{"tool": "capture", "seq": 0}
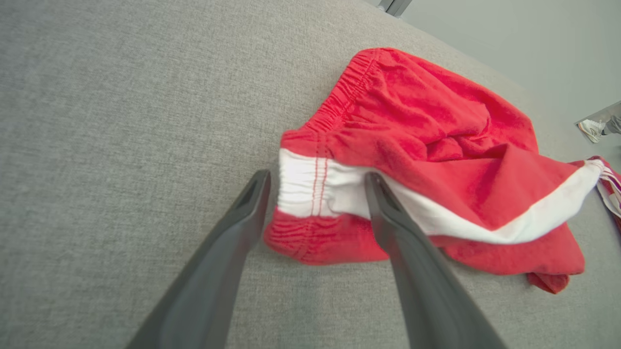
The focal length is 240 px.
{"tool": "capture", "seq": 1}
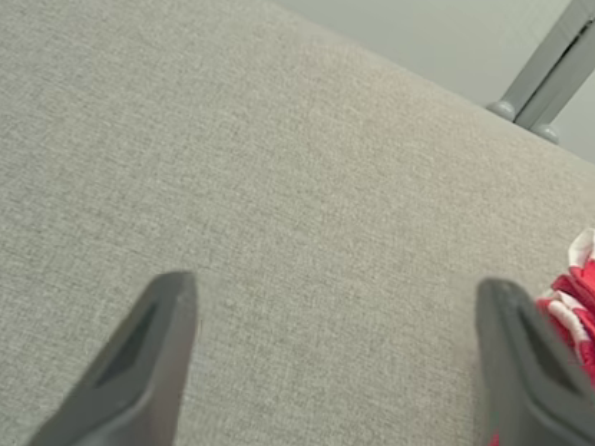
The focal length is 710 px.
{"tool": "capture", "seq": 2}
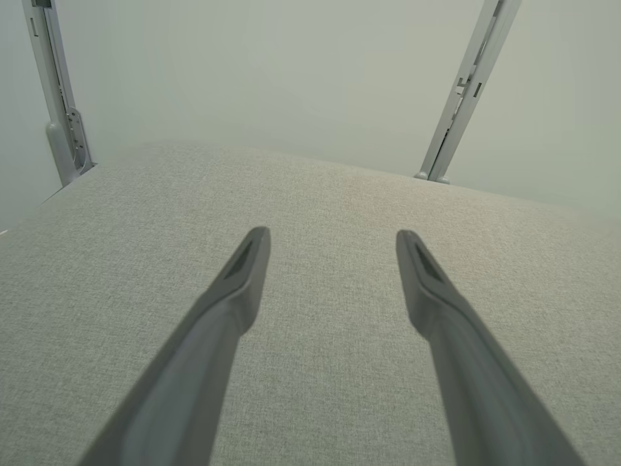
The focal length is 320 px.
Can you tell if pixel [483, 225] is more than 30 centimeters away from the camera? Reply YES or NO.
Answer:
YES.
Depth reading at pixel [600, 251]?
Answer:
42.2 centimeters.
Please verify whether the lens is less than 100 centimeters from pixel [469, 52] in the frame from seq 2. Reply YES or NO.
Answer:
YES.
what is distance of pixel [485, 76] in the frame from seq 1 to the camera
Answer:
86.4 centimeters.
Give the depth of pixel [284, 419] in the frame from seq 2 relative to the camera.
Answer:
21.2 centimeters.
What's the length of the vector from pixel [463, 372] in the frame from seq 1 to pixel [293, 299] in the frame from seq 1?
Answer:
8.1 centimeters.
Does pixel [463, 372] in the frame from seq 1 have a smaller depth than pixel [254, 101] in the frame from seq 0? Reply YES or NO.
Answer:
NO.
